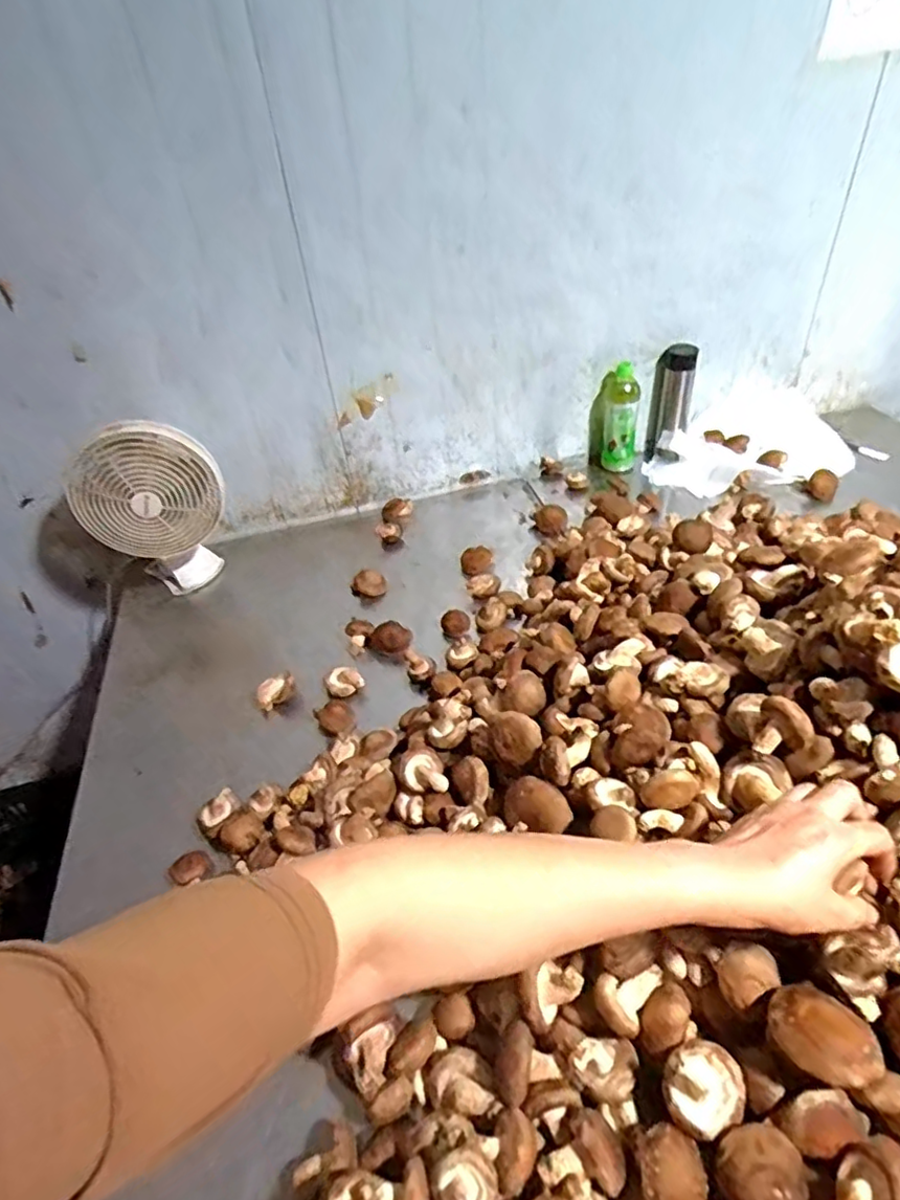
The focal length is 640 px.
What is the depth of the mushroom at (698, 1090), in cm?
46.5
